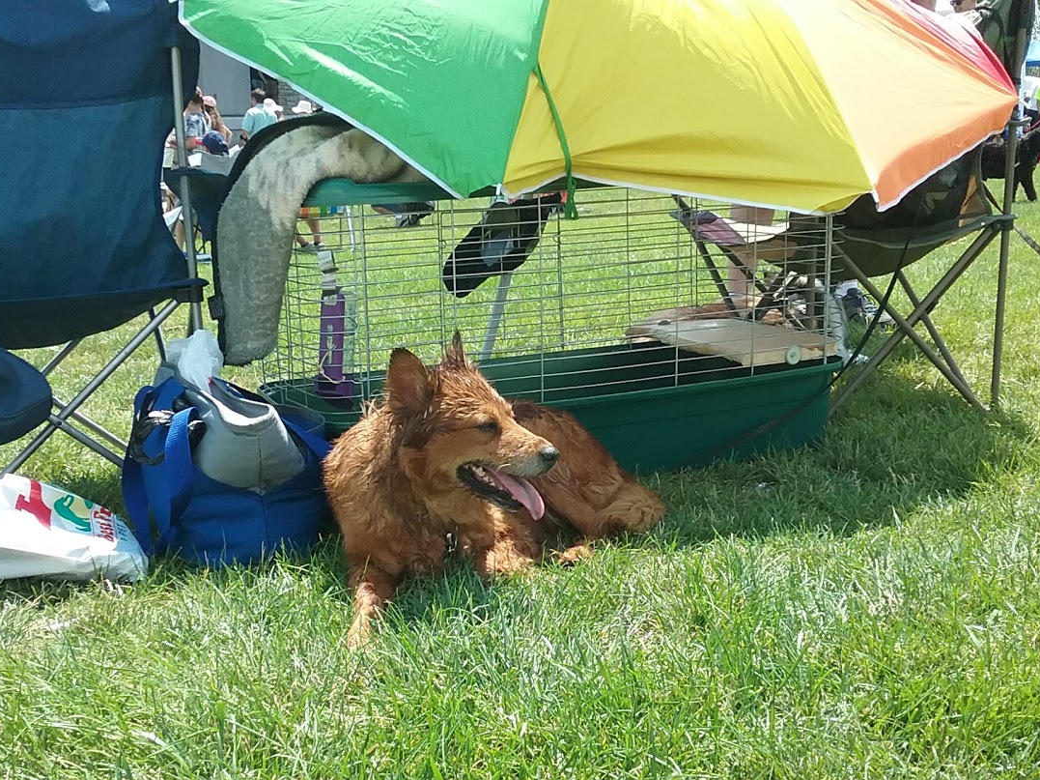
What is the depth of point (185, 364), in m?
3.193
